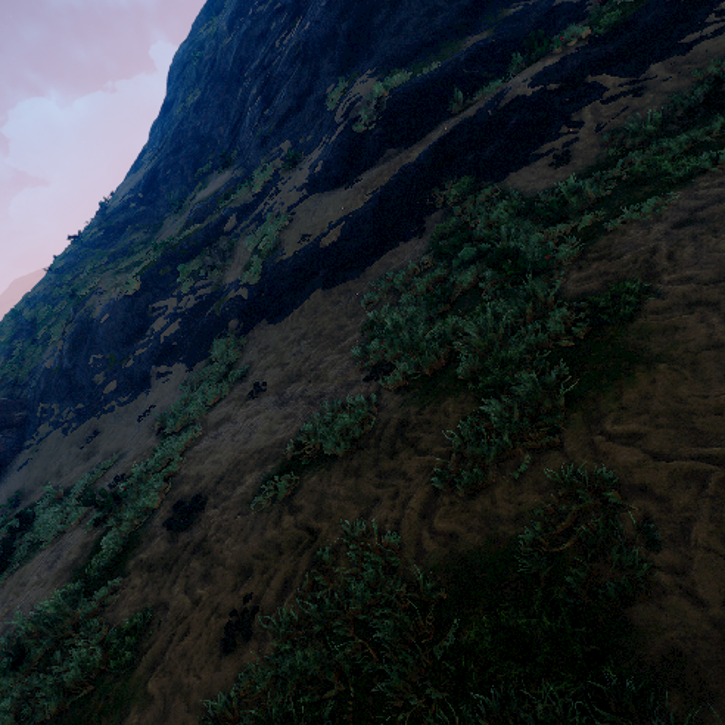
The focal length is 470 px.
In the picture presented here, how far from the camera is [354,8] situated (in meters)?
17.0

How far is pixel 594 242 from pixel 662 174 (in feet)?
5.26

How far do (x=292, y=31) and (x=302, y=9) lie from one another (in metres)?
1.17

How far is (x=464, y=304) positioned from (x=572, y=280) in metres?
1.58

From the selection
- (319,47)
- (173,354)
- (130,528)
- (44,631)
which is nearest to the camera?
(44,631)

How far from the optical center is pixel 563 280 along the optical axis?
554cm

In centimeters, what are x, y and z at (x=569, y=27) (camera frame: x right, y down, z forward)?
(471, -754, 1137)

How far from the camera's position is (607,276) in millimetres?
5079

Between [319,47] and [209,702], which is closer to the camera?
[209,702]

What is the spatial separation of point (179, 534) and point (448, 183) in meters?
8.65

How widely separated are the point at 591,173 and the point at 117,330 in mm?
15865

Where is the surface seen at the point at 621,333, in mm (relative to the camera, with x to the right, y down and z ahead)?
(2225, -228, 4073)

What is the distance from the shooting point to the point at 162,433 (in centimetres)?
1091

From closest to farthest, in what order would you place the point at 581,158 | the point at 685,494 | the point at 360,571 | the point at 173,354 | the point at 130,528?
the point at 685,494 → the point at 360,571 → the point at 130,528 → the point at 581,158 → the point at 173,354

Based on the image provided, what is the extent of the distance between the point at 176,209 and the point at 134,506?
67.2 ft

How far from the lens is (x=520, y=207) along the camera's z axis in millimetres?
8510

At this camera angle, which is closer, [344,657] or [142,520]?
[344,657]

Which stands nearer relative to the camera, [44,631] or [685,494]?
[685,494]

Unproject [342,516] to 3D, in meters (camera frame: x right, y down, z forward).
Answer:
(-0.18, 1.42, 4.18)

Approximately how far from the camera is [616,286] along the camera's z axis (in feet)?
14.7

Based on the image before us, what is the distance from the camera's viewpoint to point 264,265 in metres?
13.2

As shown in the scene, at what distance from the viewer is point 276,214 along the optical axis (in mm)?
14979

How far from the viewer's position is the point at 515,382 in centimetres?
430
